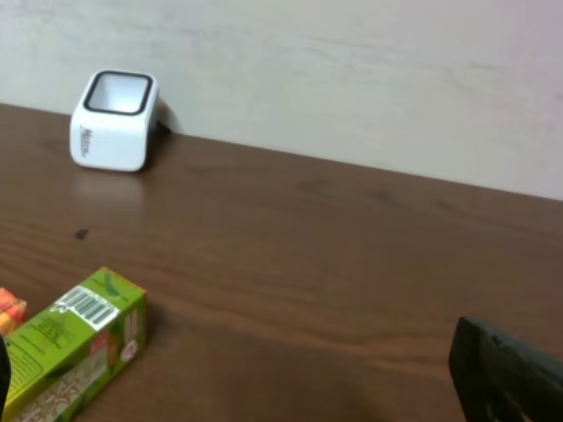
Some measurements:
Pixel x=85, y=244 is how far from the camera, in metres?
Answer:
0.367 m
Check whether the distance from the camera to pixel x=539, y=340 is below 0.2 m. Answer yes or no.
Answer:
no
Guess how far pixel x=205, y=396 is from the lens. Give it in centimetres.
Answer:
26.7 cm
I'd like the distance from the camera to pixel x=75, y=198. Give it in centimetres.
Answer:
42.3 cm
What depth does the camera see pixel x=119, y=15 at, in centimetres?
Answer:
52.4 cm
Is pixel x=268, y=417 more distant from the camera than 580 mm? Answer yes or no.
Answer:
no
